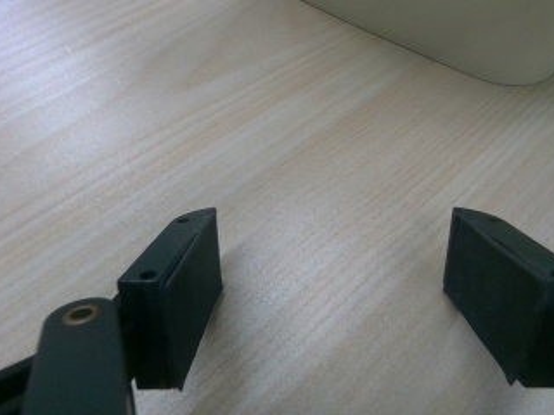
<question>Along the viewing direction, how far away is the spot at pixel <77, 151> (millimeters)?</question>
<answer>Around 139 millimeters.</answer>
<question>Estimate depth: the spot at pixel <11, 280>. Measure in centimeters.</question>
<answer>Somewhere near 11.5 centimeters.</answer>
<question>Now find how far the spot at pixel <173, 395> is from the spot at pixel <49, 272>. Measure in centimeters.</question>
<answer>Somewhere around 5.4 centimeters.</answer>
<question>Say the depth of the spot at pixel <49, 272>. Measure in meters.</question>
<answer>The spot at pixel <49, 272> sits about 0.116 meters away.</answer>
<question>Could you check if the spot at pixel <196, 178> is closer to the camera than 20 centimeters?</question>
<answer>Yes.</answer>
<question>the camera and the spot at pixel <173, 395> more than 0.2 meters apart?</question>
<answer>No.</answer>
